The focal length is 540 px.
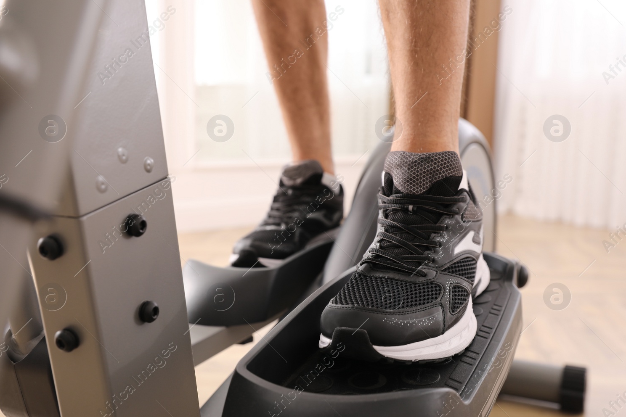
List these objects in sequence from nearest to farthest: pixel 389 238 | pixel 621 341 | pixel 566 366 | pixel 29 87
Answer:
pixel 29 87
pixel 389 238
pixel 566 366
pixel 621 341

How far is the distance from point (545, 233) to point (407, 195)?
1893 millimetres

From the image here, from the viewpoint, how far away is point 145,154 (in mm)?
484

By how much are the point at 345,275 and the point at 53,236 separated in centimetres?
42

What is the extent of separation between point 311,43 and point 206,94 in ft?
4.63

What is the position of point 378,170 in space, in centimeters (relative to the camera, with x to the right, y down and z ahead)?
(13, -8, 109)

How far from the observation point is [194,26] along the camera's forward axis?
2.34 meters

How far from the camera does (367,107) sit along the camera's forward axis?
281cm

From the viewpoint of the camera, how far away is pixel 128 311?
0.47 meters

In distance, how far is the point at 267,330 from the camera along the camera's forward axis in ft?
4.99

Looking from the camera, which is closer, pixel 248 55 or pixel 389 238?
pixel 389 238

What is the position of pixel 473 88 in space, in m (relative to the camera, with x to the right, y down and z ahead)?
(0.81, -0.60, 2.71)

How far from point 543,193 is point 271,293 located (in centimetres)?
204

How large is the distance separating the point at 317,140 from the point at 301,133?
4 centimetres

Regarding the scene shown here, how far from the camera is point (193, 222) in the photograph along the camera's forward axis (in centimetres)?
245

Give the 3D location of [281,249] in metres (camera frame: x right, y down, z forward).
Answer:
(-0.06, 0.08, 1.00)

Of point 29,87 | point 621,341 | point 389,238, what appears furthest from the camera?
point 621,341

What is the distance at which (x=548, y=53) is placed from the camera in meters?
2.50

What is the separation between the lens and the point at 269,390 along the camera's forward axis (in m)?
0.53

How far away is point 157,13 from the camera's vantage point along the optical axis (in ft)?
7.45

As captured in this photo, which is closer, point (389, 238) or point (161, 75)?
point (389, 238)

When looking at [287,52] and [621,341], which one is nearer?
[287,52]

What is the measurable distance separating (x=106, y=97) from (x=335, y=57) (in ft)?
7.66
